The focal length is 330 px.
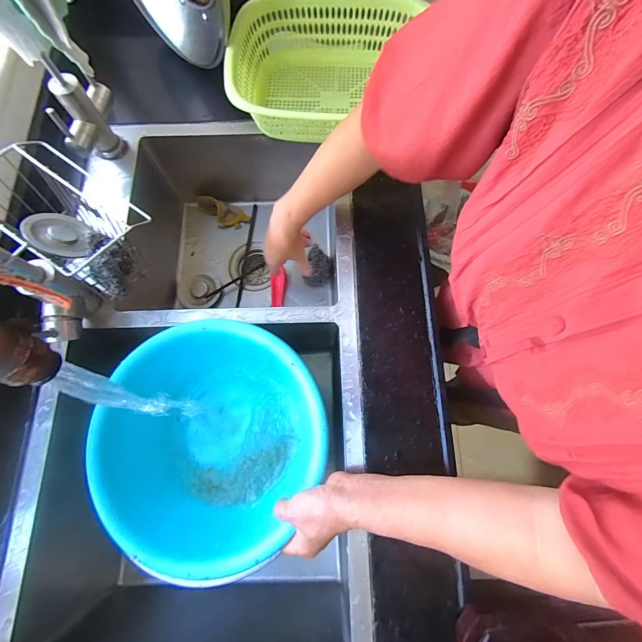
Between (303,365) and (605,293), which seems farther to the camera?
(303,365)

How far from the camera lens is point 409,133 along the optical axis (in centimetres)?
28.5

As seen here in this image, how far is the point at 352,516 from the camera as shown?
32.8 cm

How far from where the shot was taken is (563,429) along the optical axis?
0.823ft

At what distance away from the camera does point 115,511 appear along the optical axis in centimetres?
40.7

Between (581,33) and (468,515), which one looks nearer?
(581,33)

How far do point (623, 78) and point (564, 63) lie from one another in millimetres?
34

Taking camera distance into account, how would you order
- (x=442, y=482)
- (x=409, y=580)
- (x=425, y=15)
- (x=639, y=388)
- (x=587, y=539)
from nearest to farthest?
(x=639, y=388)
(x=587, y=539)
(x=425, y=15)
(x=442, y=482)
(x=409, y=580)

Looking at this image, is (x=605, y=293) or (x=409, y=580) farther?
(x=409, y=580)

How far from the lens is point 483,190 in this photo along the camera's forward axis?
0.277 meters

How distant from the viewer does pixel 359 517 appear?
0.327 meters

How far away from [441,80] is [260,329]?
31.9 cm

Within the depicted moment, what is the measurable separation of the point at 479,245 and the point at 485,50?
0.134 metres

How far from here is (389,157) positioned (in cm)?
32.0

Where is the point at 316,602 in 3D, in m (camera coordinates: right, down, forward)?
(-0.008, 0.438, 0.507)

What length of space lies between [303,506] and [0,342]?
299 millimetres

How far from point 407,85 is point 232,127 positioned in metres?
0.363

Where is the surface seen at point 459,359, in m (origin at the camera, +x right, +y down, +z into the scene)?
(0.207, 0.057, 0.489)

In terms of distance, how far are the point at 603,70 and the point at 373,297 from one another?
31.7 centimetres

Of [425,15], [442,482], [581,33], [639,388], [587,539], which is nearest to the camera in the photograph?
[581,33]

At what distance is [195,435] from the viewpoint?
0.505m

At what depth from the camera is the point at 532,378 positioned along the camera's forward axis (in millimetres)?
277

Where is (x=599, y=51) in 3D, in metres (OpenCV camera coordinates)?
(0.142, -0.137, 0.166)
